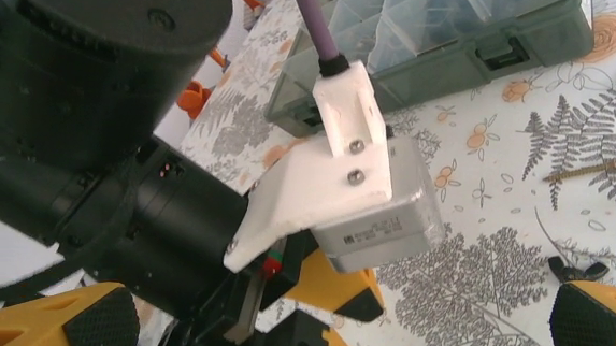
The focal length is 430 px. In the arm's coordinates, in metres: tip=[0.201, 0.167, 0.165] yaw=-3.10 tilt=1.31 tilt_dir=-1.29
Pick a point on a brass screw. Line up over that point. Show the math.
Brass screw: pixel (611, 166)
Going straight down, the gripper lands: below the image
Gap right in the image ≈ 0.055 m
Gap up in the image ≈ 0.105 m
Image right, in the arm's axes = (cos(yaw), sin(yaw)) = (cos(-3.10), sin(-3.10)) = (-0.999, -0.042)
Image up, in the arm's axes = (-sin(yaw), cos(yaw)) = (0.042, -0.999)
Move = gap right × image right + gap up × image up = 0.055 × (-0.999, -0.042) + 0.105 × (0.042, -0.999) = (-0.051, -0.107) m
Goal = tip + move = (0.201, 0.167) + (-0.051, -0.107) = (0.150, 0.060) m
Length of the move = √((-0.051)² + (-0.107)²) = 0.119 m
Lined up to begin with (within 0.02 m)? 0.119 ≥ 0.02, so no
